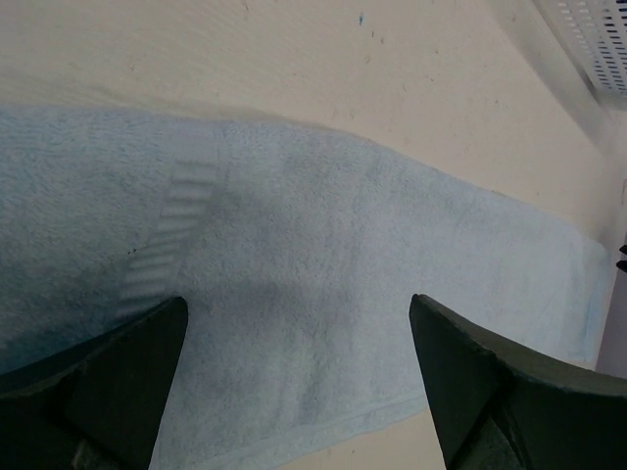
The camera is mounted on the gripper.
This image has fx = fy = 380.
forward distance from the jaw tips along the approach axis to the towel at (297, 235): 2 inches
